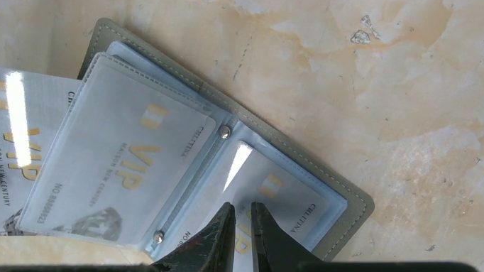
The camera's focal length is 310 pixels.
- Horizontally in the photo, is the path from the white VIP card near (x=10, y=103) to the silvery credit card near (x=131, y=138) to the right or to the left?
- Right
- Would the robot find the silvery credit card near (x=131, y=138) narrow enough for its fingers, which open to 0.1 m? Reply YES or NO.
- YES
